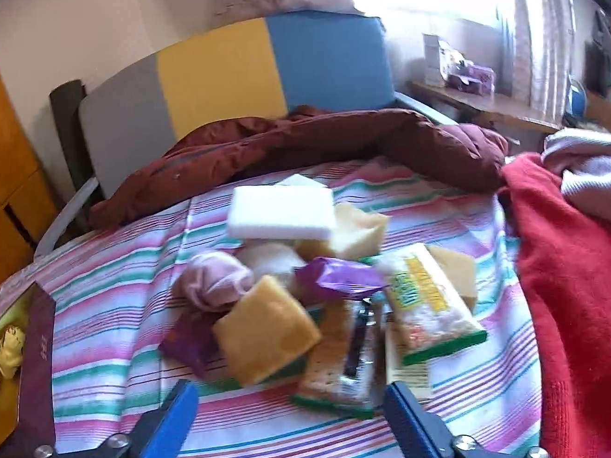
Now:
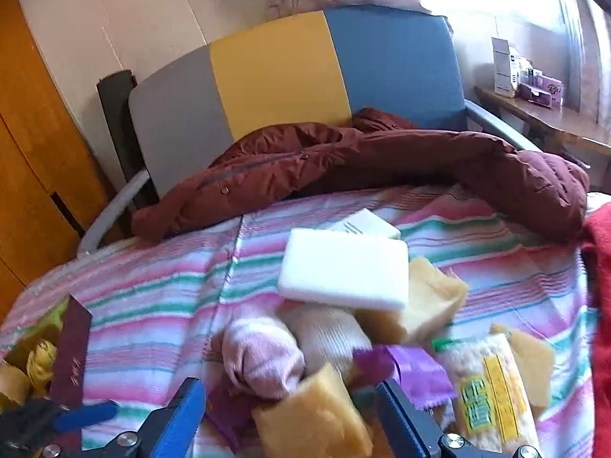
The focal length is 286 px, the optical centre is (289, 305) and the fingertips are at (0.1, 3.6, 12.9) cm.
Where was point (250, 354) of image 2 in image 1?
[208, 272]
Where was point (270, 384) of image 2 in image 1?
[226, 292]
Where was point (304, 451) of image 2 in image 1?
[261, 347]
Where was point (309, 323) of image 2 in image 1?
[255, 256]
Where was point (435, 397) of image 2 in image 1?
[366, 286]
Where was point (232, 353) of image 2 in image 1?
[192, 276]
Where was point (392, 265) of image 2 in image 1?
[319, 203]
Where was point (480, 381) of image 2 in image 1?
[405, 274]
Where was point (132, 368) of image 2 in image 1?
[99, 332]
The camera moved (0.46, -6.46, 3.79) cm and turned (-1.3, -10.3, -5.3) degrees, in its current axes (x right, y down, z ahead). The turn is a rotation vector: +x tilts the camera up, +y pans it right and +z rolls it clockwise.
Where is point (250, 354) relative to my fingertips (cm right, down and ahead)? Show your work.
In image 1: (208, 272)
Lens distortion: small
Corrected for the turn = (208, 272) rotated by (1.3, 10.3, 5.3) degrees = (265, 262)
Shift in y = 262 − 354 = -92 px
Pixels from centre = 262 − 305 = -43 px
Depth = (focal length × move down − pixels from centre × move ahead) / shift = (286 × (-6.46) − (-43) × 3.79) / (-92) = (-1847.56 − (-162.97)) / (-92) = -1684.59 / (-92) = 18.3 cm
Right of the camera = (x − centre x) × depth / focal length = (250 − 289) × 18.3 / 286 = -2.5 cm
Down from the camera = (y − centre y) × depth / focal length = (354 − 305) × 18.3 / 286 = 3.1 cm
From the fingertips = (right, down, depth) − fingertips = (-2.5, 3.1, 18.3) − (0.1, 3.6, 12.9) = (-2.6, -0.5, 5.4) cm
If I closed now, would that point be between the fingertips? no
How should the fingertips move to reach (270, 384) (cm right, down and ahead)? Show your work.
In image 1: (226, 292)
Lens distortion: small
Corrected for the turn = (226, 292) rotated by (1.3, 10.3, 5.3) degrees = (280, 283)
Shift in y = 283 − 384 = -101 px
Pixels from centre = 283 − 305 = -22 px
Depth = (focal length × move down − pixels from centre × move ahead) / shift = (286 × (-6.46) − (-22) × 3.79) / (-101) = (-1847.56 − (-83.38)) / (-101) = -1764.18 / (-101) = 17.5 cm
Right of the camera ≈ -1.2 cm
Down from the camera ≈ 5.0 cm
From the fingertips = (right, down, depth) − fingertips = (-1.2, 5.0, 17.5) − (0.1, 3.6, 12.9) = (-1.3, 1.4, 4.6) cm
If I closed now, would that point be between the fingertips? no
